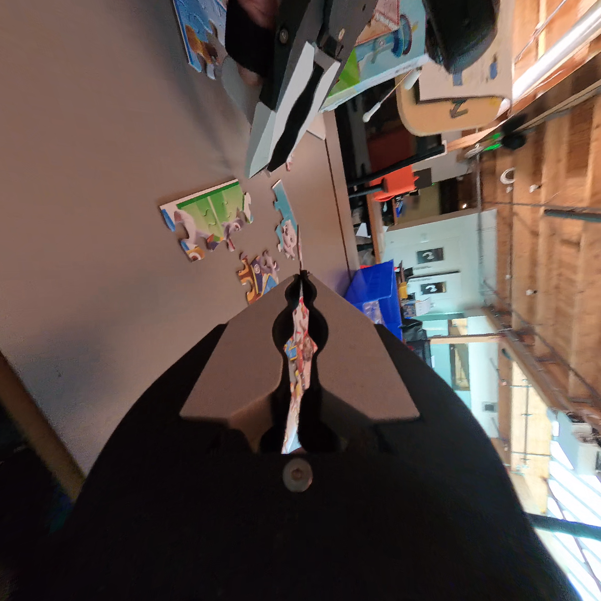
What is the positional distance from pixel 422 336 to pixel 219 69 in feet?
14.313

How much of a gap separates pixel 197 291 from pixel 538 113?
18.200 feet

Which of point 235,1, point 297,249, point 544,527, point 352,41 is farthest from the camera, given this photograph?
point 544,527

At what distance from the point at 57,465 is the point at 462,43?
0.285m

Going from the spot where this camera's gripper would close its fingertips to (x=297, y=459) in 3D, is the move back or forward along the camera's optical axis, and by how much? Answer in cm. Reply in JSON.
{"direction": "back", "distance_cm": 10.0}

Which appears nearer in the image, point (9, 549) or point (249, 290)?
point (9, 549)

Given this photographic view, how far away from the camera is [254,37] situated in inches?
6.59

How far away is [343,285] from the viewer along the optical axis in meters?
0.575

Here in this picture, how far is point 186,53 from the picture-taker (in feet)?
0.618

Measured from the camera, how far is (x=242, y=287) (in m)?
0.223

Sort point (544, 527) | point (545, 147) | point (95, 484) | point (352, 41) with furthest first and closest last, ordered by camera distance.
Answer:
point (545, 147) → point (544, 527) → point (352, 41) → point (95, 484)

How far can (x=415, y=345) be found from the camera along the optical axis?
10.348ft

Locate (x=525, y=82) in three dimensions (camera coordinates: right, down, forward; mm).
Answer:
(3141, -3049, 3521)

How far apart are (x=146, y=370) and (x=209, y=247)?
96 millimetres

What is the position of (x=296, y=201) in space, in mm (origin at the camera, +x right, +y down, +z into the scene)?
(-5, -142, 363)

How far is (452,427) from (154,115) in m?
0.218

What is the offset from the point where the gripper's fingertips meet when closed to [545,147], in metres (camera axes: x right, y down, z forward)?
(4.112, -2.558, 4.082)

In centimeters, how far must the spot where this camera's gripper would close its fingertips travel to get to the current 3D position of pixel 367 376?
8.8

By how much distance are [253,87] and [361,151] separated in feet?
4.854

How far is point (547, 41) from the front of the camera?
12.317ft

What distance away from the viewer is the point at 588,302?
142.01 inches

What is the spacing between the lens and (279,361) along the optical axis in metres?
0.079

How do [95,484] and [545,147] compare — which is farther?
[545,147]

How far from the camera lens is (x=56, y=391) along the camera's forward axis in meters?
0.102

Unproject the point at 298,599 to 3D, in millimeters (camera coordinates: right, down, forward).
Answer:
(0, 43, 36)

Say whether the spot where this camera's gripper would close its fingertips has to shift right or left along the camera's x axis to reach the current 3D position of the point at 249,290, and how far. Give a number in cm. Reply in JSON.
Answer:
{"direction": "left", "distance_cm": 4.7}

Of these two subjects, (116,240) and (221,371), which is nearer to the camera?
(221,371)
